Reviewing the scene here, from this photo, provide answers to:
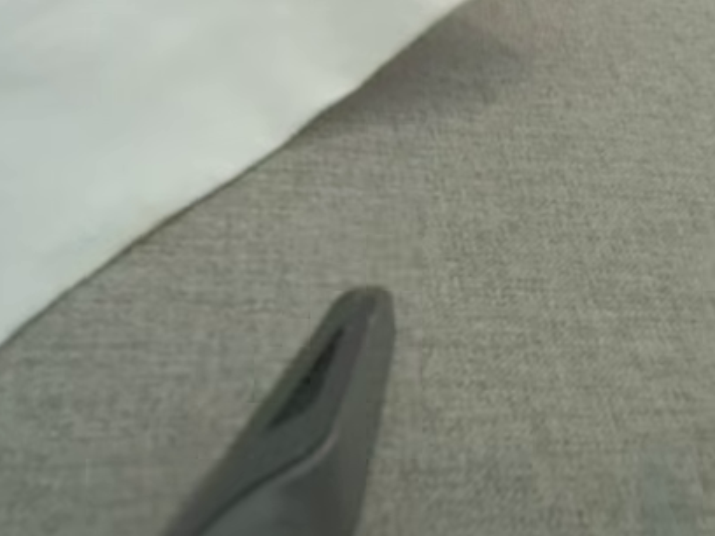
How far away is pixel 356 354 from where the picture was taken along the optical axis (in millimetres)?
92

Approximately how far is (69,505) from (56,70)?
2.34 inches

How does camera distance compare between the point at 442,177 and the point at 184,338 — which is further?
the point at 442,177

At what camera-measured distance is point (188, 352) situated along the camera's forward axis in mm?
114

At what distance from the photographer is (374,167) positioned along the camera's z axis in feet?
0.466

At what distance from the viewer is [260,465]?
7.9cm

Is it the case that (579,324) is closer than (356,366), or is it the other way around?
(356,366)

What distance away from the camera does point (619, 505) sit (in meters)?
0.104

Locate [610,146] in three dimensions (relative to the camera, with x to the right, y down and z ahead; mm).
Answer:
(47, -23, 154)

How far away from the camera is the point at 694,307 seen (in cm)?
12.8

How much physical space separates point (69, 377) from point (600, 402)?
6.7 cm

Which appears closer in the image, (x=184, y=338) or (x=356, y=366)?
(x=356, y=366)

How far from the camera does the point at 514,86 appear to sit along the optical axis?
16.5 cm

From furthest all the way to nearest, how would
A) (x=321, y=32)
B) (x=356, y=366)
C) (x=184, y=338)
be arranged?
1. (x=321, y=32)
2. (x=184, y=338)
3. (x=356, y=366)

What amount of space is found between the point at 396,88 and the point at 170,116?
44 mm

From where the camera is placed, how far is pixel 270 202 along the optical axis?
0.134 m

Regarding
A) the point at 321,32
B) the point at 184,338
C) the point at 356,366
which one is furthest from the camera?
the point at 321,32

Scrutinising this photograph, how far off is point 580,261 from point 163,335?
62 mm

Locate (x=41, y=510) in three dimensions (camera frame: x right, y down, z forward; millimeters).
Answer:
(-33, 26, 99)

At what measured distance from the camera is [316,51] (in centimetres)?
14.2

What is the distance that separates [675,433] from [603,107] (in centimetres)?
7.5

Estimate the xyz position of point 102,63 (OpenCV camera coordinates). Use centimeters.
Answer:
(-3.5, -2.9, 13.0)

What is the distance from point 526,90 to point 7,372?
102 millimetres
